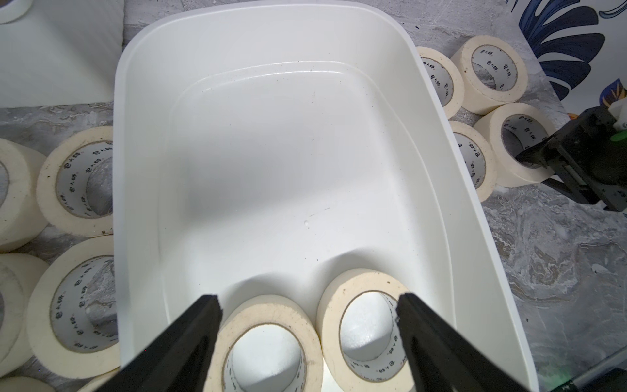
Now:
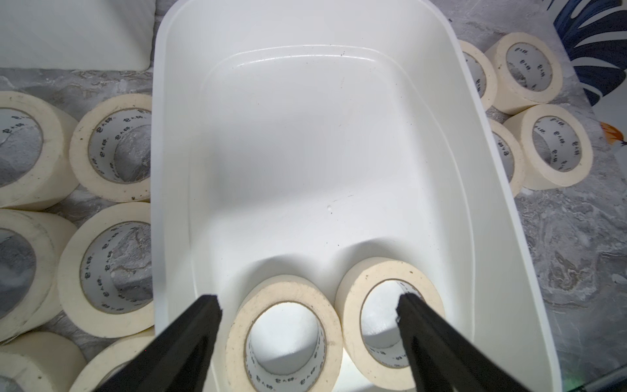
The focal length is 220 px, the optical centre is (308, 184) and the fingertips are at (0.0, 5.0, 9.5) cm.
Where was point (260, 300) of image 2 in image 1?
[237, 325]
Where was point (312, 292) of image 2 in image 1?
[289, 311]
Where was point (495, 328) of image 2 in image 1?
[475, 329]
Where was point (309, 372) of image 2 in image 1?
out of view
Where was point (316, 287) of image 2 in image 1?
[296, 305]
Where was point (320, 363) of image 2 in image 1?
[301, 384]
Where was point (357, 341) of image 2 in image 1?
[337, 358]
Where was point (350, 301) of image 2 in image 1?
[328, 317]
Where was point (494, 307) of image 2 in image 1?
[472, 310]
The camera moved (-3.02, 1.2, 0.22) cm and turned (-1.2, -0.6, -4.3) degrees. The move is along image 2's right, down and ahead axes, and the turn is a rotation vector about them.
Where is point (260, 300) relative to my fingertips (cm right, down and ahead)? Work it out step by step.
Same point in image 1: (237, 325)
Lens distortion: small
With the camera's turn undone = (237, 325) rotated by (1.2, 0.6, 4.3) degrees = (230, 313)
Parallax in x = 230 - 260 = -30 px
Pixels from centre = 230 - 308 = -78 px
Depth = (focal length * move right - pixels from centre * move ahead) / parallax = (220 * (-3.02) - (-78) * 0.22) / (-30) = (-664.4 - (-17.16)) / (-30) = -647.24 / (-30) = 21.6 cm
Right of the camera: about -4.7 cm
Down from the camera: about 10.7 cm
Offset = (right, down, depth) - fingertips = (-4.7, 10.7, 21.6) - (0.0, 5.0, 9.5) = (-4.7, 5.7, 12.1) cm
Between the fingers? no
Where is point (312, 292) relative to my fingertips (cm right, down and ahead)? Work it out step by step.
Same point in image 1: (289, 311)
Lens distortion: small
With the camera's turn undone = (289, 311) rotated by (1.2, 0.6, 4.3) degrees = (282, 303)
Parallax in x = 282 - 312 = -30 px
Pixels from centre = 282 - 308 = -26 px
Depth = (focal length * move right - pixels from centre * move ahead) / parallax = (220 * (-3.02) - (-26) * 0.22) / (-30) = (-664.4 - (-5.72)) / (-30) = -658.68 / (-30) = 22.0 cm
Right of the camera: about 0.4 cm
Down from the camera: about 10.1 cm
Offset = (right, down, depth) - fingertips = (0.4, 10.1, 22.0) - (0.0, 5.0, 9.5) = (0.4, 5.1, 12.5) cm
Between the fingers? no
